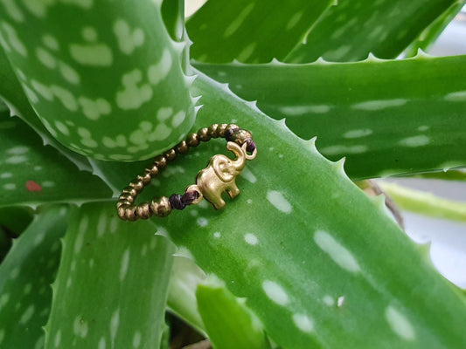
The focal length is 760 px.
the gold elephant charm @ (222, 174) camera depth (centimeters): 10.8
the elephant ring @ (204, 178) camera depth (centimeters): 10.9
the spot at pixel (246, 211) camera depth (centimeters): 10.9
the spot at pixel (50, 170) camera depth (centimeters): 13.1
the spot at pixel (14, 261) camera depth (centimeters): 14.3
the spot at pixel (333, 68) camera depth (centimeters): 12.5
